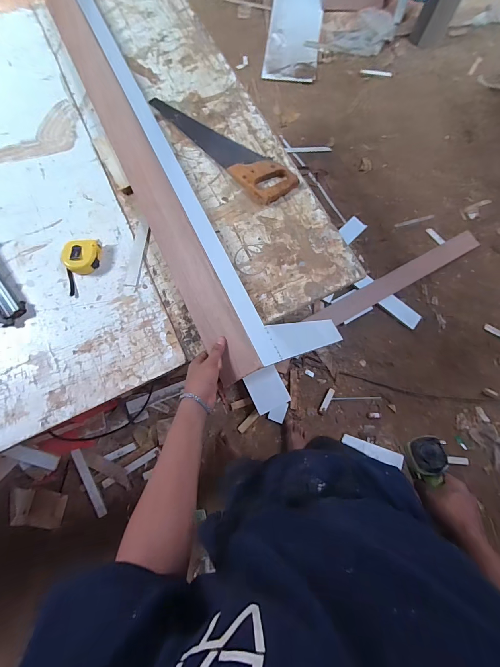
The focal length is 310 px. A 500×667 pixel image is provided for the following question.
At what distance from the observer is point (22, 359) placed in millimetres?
643

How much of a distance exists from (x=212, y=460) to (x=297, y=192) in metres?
1.14

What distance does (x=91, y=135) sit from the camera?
30.40 inches

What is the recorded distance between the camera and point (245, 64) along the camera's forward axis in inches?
76.92

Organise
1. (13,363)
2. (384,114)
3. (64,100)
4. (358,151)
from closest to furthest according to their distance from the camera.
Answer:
(13,363), (64,100), (358,151), (384,114)

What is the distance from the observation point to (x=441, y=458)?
57.1 cm

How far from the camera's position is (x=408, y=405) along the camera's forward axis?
146.3cm

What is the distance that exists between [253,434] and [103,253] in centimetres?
98.8

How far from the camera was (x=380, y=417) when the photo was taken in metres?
1.42

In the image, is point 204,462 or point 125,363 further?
point 204,462

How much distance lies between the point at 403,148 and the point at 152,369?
2085mm

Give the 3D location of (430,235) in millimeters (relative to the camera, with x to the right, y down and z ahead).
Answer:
(944, -517, 1641)

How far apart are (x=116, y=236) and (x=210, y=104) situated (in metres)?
0.46

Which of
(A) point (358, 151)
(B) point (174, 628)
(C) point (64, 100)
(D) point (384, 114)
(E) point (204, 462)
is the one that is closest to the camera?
(B) point (174, 628)

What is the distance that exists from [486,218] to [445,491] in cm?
168.2

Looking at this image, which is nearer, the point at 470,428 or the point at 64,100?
the point at 64,100

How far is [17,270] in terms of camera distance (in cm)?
68.3

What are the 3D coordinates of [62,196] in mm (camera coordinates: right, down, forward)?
(-467, -340, 730)

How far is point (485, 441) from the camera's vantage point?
4.662ft

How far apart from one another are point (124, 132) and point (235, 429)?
1157 mm

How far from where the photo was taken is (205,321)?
619 mm

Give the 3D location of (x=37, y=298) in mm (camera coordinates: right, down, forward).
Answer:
(-476, -78, 668)

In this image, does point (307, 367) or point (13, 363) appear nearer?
point (13, 363)
